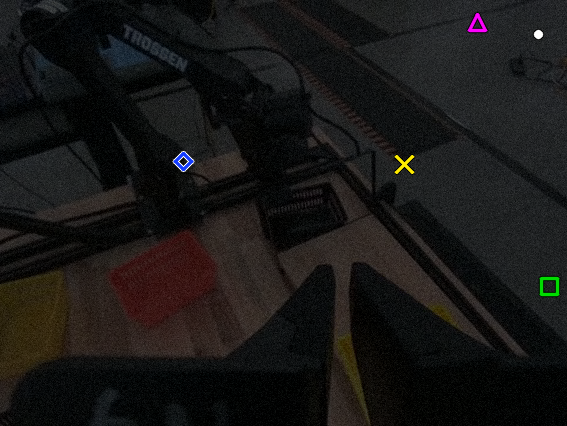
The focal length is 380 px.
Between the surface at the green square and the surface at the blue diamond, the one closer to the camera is the surface at the blue diamond.
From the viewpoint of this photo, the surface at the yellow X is 2.20 metres away.
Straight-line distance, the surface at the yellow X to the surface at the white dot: 2.33 metres.
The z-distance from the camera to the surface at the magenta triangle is 3.56 metres.
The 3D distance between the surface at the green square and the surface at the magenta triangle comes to 3.03 metres.
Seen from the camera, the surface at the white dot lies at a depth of 3.27 metres.
